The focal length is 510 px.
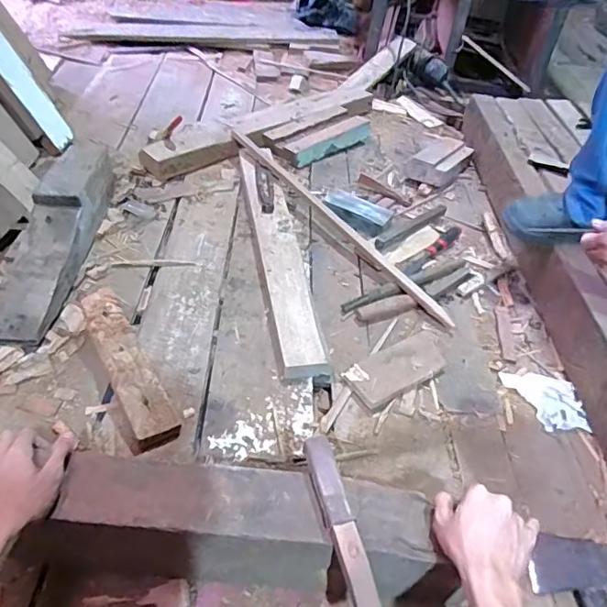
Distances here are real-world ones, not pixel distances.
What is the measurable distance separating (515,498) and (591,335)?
33.1cm

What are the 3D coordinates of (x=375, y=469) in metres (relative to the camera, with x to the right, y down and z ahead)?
(0.111, 0.255, 0.786)

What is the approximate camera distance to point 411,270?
1.14m

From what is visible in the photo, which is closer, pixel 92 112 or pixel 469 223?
pixel 469 223

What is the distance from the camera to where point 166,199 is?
1304mm

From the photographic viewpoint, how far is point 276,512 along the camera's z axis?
0.57 meters

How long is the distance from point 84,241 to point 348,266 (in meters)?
0.57

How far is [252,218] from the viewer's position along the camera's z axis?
120.2 cm

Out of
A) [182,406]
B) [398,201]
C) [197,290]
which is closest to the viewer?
[182,406]

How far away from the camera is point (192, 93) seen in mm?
1801

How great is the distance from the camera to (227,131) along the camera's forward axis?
1468mm

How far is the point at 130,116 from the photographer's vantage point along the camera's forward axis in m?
1.66

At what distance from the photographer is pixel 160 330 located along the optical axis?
0.97m

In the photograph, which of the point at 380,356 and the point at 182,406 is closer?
the point at 182,406

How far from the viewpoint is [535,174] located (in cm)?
133.6

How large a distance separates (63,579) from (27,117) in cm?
111.1

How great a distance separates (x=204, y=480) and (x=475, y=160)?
1336 millimetres

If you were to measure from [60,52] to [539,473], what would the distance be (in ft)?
6.60

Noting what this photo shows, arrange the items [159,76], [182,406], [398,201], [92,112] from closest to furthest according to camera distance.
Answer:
[182,406]
[398,201]
[92,112]
[159,76]

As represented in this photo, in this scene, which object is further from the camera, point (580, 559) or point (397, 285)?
point (397, 285)

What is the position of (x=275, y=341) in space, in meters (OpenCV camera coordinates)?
(-0.052, 0.070, 0.940)

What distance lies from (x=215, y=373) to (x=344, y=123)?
982 millimetres

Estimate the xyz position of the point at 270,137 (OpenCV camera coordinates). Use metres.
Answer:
(-0.095, -0.486, 1.488)
